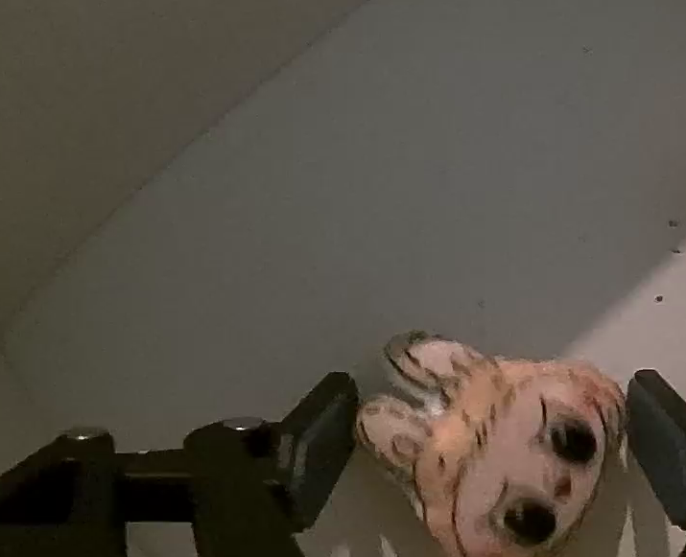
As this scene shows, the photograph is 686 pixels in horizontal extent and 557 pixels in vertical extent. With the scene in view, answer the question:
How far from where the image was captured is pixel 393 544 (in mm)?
167

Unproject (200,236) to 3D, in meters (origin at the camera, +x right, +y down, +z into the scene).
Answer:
(-0.038, -0.011, 0.188)

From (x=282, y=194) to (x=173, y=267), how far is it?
0.115ft

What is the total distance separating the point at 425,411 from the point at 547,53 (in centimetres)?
10.4

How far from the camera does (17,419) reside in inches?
6.44

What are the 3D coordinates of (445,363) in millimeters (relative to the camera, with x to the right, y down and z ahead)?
(20, 17, 144)

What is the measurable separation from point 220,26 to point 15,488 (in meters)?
0.115

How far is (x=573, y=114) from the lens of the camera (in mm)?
179

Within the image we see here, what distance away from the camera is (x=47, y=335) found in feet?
0.614

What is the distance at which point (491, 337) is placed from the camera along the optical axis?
17.2 cm

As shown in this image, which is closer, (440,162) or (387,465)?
(387,465)

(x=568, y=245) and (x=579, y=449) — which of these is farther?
(x=568, y=245)

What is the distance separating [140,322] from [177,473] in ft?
0.313

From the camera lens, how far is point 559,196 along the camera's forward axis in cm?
17.6

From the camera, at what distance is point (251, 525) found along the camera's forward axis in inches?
3.21

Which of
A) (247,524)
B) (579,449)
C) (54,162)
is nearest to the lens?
(247,524)

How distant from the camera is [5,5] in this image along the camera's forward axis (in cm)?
11.3

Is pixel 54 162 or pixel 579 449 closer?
pixel 579 449

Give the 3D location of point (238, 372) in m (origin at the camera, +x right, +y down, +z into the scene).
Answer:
(-0.027, 0.024, 0.180)

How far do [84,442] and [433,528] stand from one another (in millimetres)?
68

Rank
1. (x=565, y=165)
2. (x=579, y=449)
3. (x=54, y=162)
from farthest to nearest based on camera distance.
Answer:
(x=565, y=165) > (x=54, y=162) > (x=579, y=449)

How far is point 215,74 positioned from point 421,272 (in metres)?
0.072

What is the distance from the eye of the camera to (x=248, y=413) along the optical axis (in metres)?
0.178
